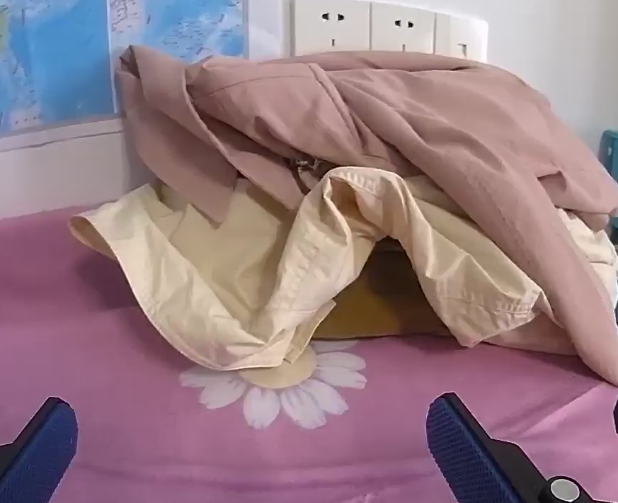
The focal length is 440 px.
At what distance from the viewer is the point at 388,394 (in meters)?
0.306

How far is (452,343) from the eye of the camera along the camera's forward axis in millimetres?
358

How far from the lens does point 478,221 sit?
0.984ft

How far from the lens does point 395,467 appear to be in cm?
24.9

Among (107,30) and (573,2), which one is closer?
(107,30)

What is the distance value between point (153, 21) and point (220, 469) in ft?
1.308

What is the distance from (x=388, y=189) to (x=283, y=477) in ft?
0.649

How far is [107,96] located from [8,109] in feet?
0.352

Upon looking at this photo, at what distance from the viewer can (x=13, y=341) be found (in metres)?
0.319

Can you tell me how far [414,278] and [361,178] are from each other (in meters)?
0.112

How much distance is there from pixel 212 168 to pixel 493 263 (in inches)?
8.75

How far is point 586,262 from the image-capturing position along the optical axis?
0.309m

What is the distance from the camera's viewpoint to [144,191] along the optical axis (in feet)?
1.148

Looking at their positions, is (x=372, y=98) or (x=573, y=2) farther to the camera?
(x=573, y=2)

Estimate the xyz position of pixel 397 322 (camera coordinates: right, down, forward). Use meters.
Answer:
(0.075, 0.058, 0.356)

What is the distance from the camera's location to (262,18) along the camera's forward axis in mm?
409

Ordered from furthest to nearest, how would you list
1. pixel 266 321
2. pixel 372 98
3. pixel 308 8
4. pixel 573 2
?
pixel 573 2 → pixel 308 8 → pixel 372 98 → pixel 266 321

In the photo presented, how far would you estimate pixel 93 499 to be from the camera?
0.679 ft

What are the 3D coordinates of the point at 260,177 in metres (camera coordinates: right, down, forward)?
(-0.035, -0.055, 0.320)

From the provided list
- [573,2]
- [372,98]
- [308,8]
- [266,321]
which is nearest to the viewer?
[266,321]

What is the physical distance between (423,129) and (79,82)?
0.325 meters

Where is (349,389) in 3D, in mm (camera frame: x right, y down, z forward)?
(31, 100, 309)

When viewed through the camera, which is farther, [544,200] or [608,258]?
[608,258]
